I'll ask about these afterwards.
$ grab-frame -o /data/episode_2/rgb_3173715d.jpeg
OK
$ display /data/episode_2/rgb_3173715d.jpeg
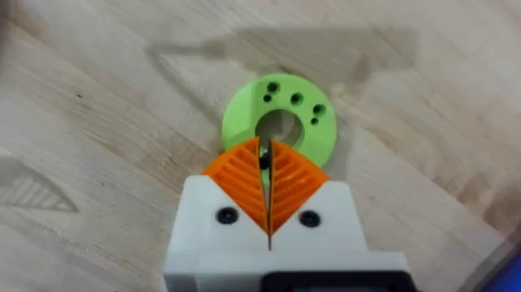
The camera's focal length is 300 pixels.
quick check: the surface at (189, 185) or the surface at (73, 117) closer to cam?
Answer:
The surface at (189, 185).
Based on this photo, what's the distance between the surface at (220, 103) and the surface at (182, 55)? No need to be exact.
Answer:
47 millimetres.
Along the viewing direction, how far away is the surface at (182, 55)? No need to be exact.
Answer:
234 millimetres.
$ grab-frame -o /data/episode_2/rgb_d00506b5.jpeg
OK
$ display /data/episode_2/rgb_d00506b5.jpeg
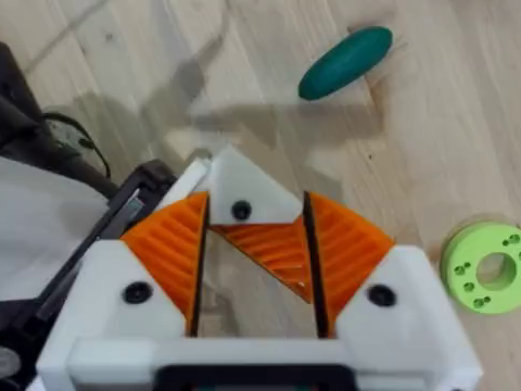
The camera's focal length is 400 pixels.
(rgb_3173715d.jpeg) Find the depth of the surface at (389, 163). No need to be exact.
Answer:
263 millimetres.
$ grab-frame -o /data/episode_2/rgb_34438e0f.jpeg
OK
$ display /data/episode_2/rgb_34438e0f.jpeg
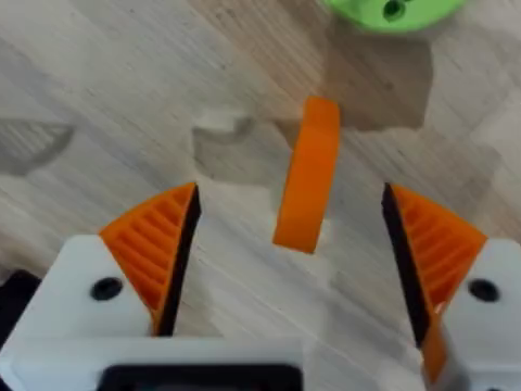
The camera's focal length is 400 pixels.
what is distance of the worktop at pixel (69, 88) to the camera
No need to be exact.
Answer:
253 millimetres.
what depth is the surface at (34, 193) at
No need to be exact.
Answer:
302 millimetres.
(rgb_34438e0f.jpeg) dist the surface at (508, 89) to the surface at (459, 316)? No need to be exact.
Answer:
148 millimetres.
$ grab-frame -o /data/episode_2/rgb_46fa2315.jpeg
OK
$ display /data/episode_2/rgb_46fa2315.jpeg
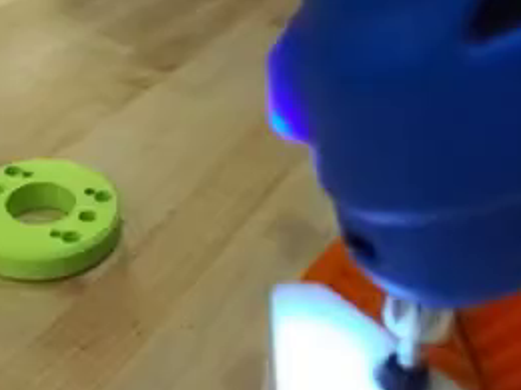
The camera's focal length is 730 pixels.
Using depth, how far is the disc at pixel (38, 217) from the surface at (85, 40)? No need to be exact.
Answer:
240 millimetres.
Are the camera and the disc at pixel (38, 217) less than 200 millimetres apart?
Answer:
Nope.
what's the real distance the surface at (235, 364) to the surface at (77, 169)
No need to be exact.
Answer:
159 millimetres.
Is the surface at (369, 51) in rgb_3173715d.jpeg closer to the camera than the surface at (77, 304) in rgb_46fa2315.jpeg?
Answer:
Yep.
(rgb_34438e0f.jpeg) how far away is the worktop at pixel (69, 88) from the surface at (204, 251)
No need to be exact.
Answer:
143 millimetres.
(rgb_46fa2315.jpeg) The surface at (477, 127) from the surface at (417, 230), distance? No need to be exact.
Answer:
22 millimetres.
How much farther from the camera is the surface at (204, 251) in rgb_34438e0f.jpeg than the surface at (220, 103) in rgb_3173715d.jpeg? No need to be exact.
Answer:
64 millimetres.
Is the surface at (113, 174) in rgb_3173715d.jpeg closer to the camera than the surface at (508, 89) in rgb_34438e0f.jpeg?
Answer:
Nope.
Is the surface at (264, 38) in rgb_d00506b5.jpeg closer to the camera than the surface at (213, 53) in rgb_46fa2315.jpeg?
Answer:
Yep.
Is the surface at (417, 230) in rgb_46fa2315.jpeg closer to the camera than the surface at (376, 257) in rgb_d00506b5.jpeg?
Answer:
Yep.
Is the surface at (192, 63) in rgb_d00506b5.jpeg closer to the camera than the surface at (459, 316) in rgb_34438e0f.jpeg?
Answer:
Nope.
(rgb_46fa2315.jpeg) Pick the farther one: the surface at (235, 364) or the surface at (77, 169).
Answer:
The surface at (77, 169).
